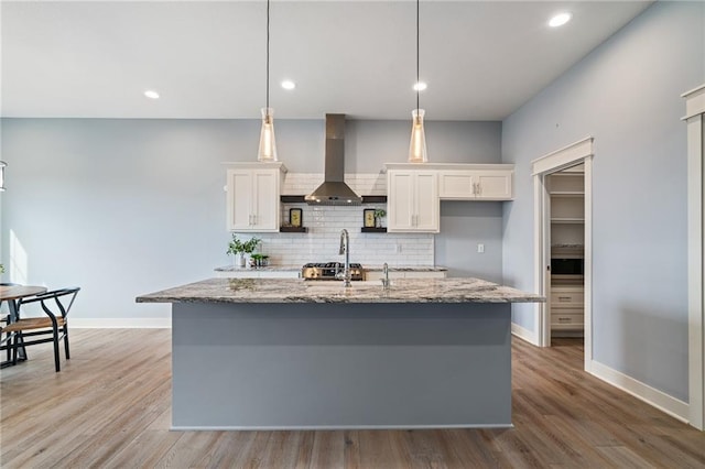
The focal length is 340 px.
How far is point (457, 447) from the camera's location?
1.98 meters

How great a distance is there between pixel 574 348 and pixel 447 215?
7.29 feet

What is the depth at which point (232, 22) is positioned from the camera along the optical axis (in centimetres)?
272

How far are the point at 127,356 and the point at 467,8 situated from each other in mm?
4576

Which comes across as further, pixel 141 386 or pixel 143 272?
pixel 143 272

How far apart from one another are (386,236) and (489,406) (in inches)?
115

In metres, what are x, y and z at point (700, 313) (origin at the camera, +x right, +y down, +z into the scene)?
(2.22, 0.50, 2.14)

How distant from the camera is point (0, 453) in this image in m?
1.96

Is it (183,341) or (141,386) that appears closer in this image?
(183,341)

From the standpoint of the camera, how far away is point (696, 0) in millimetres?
2186

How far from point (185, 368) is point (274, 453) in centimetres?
77

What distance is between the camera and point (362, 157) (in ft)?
16.0

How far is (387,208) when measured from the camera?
183 inches

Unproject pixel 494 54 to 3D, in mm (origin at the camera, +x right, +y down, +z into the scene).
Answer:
(1331, -1693, 3160)

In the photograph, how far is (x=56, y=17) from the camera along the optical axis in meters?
2.70

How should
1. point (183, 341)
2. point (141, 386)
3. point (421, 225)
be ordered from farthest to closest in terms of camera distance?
1. point (421, 225)
2. point (141, 386)
3. point (183, 341)

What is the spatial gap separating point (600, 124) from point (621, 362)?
81.1 inches

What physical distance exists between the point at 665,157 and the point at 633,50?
95 cm

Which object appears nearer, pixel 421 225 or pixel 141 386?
pixel 141 386

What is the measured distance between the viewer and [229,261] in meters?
4.85

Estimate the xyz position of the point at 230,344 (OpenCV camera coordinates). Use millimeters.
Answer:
(-785, 707, 2168)

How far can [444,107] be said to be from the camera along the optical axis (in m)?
4.42

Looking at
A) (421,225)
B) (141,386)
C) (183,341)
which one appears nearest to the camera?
(183,341)
